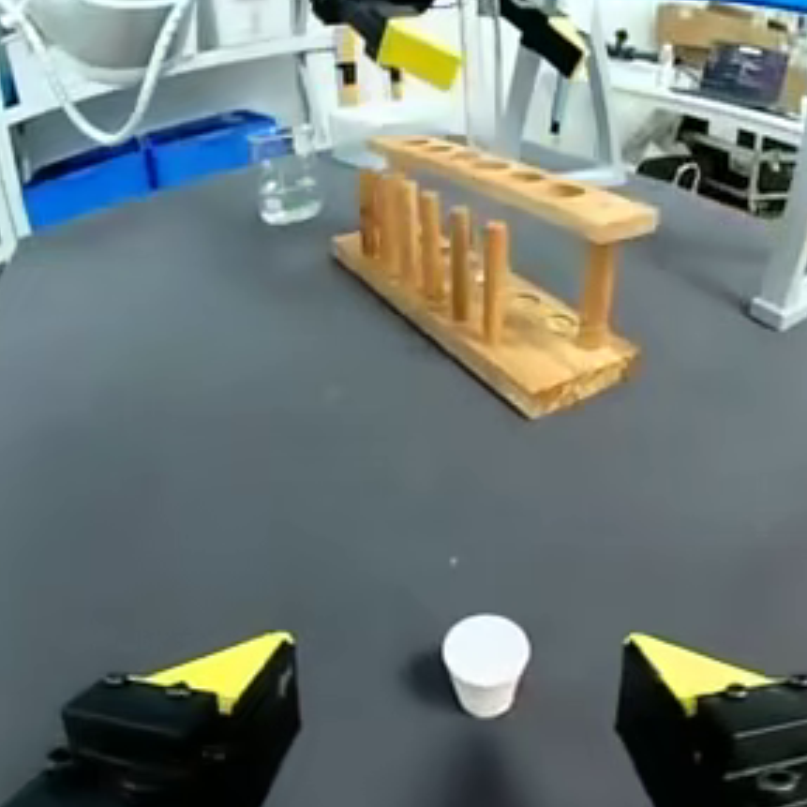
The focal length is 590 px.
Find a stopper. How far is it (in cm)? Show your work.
Location: (487, 665)
Edges: (442, 666), (527, 666)
Size in pixels = 527 - 442 = 85 px
True size ≈ 2.1 cm
Distance from the camera = focal length · true size / size in pixels = 590 · 2.1 / 85 = 14.6 cm
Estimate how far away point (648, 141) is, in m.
3.00
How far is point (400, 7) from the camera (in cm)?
23.4
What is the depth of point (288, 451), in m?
0.25
